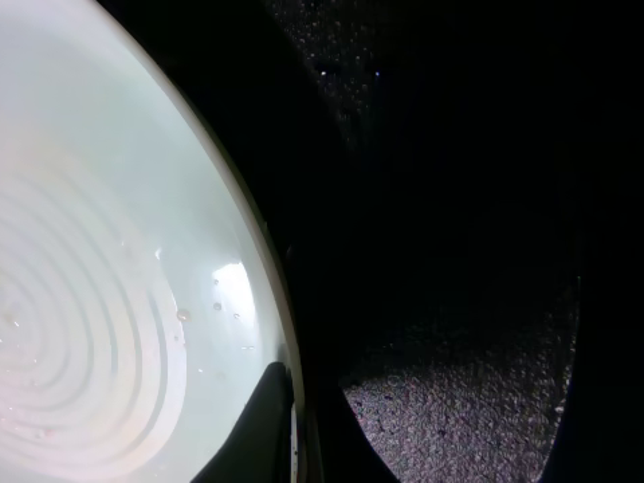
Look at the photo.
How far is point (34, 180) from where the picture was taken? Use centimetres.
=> 10.3 cm
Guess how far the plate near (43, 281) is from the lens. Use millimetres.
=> 111 mm
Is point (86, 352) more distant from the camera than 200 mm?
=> No
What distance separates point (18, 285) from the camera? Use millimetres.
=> 114 mm
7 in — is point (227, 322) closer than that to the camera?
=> Yes
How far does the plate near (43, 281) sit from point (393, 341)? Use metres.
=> 0.092 m
